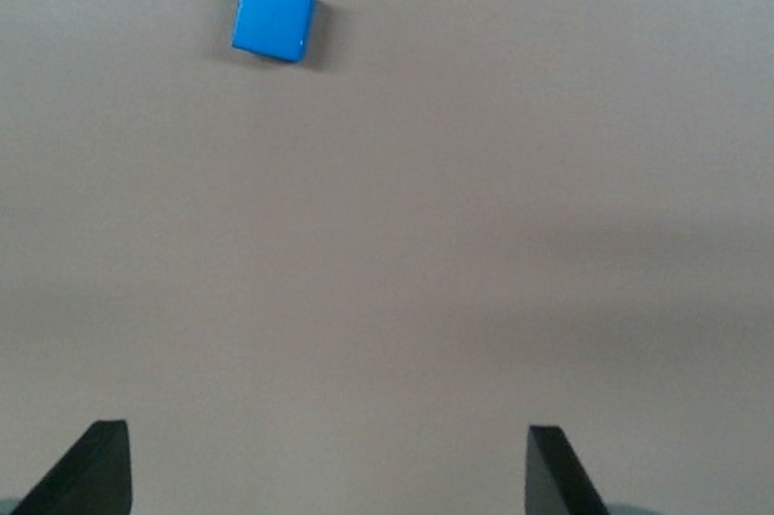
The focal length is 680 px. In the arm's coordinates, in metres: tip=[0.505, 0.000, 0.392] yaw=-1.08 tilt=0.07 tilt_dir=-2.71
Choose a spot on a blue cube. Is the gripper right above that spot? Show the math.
Blue cube: at (273, 20)
Where the gripper would land: (364, 180)
Gap right in the picture ≈ -0.062 m
Gap up in the picture ≈ 0.124 m
Picture right, in the arm's axes = (cos(yaw), sin(yaw)) = (cos(-1.08), sin(-1.08)) = (0.471, -0.882)
Picture up, in the arm's axes = (-sin(yaw), cos(yaw)) = (0.882, 0.471)
Move = gap right * picture right + gap up * picture up = -0.062 * (0.471, -0.882) + 0.124 * (0.882, 0.471) = (0.080, 0.113) m
Target = tip + move = (0.505, 0.000) + (0.080, 0.113) = (0.585, 0.113) m
Length of the move = sqrt(0.080^2 + 0.113^2) = 0.138 m
Lined up (within 0.02 m)? 0.138 >= 0.02, so no
